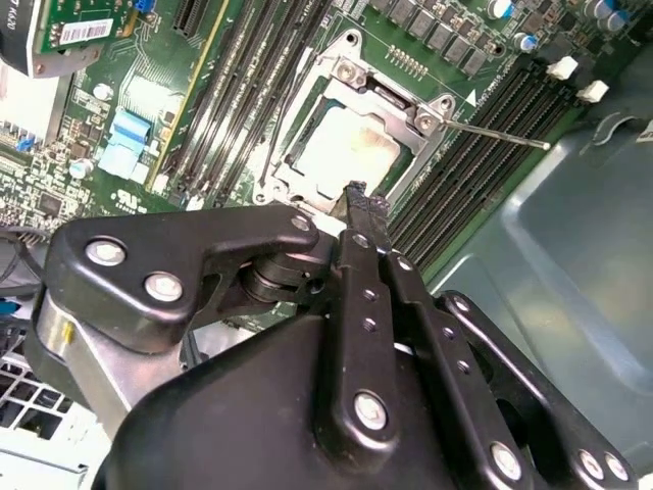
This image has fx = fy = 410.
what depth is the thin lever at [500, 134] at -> 15.9 cm
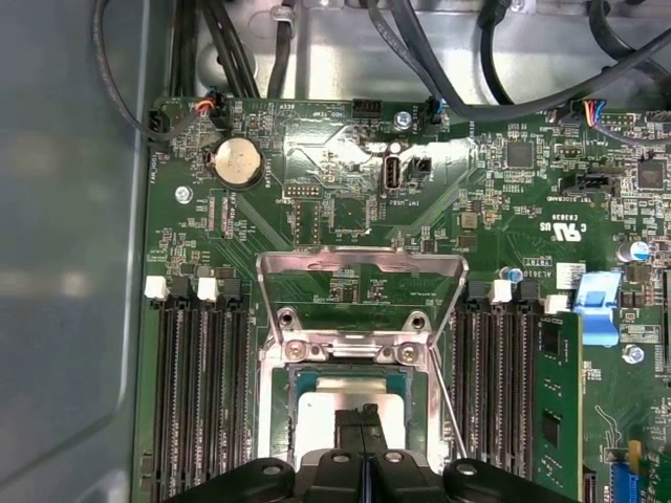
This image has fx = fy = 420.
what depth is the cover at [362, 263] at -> 17.7 cm
